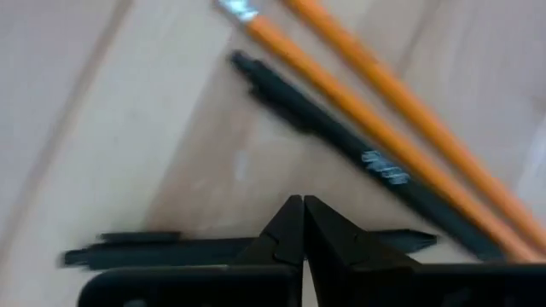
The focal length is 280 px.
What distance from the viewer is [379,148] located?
0.370 feet

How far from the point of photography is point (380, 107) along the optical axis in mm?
116

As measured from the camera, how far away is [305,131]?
0.113m

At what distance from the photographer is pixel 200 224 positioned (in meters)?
0.109

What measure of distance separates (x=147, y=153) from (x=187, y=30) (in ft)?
0.174

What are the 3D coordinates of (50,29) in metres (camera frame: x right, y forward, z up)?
(-0.089, 0.109, 0.051)

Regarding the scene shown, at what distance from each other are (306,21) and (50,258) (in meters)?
0.139

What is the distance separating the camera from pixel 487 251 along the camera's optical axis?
11.1 centimetres

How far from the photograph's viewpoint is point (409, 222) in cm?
11.6

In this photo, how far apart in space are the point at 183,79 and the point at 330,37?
0.205 feet

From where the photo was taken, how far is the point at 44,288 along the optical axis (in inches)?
4.15

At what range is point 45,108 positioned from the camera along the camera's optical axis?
10.8 cm

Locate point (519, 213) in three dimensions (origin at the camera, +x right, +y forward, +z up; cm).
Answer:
(10.3, 11.5, -2.4)

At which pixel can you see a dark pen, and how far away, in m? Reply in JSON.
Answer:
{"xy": [171, 251], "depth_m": 0.103}

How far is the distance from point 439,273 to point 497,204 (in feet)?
0.357
